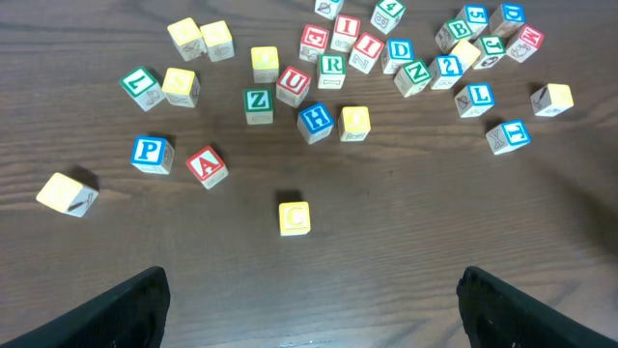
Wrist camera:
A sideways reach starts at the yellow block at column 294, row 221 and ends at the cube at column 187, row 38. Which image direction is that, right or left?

Left.

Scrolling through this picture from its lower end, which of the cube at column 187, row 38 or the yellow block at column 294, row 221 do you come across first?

The yellow block.

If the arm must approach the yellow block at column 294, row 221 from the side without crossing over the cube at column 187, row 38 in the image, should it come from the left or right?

Right.

